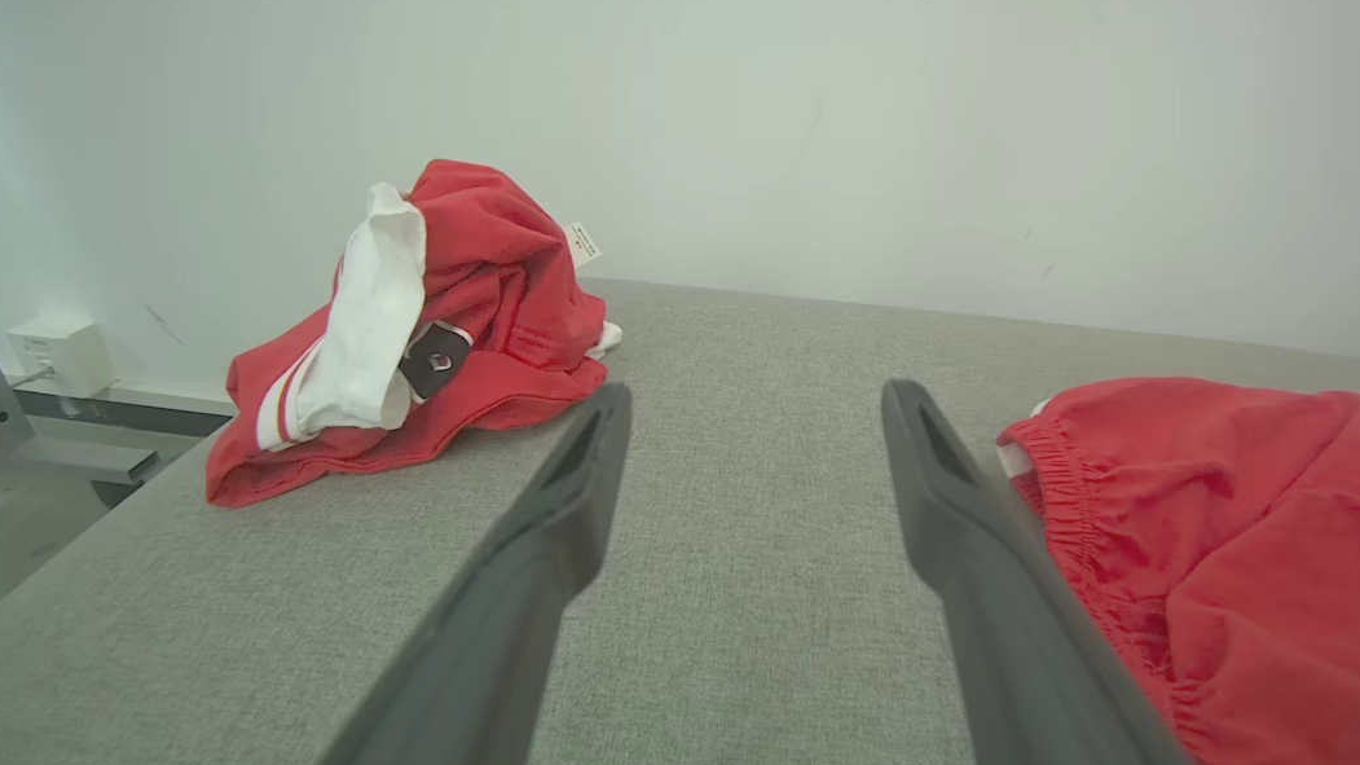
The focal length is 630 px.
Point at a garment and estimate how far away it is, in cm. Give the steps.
Position in the image: (457, 332)
Endpoints: (229, 377), (572, 263)
Size in the image = sqrt((572 - 229)^2 + (377 - 263)^2) = 361 px
Real size ≈ 17.0 cm
Depth = focal length * real size / size in the image = 630 * 17.0 / 361 = 29.7 cm
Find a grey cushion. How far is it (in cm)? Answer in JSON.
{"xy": [141, 697], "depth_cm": 20.1}
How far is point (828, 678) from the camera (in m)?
0.22
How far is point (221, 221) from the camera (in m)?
0.69
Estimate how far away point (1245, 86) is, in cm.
57.2
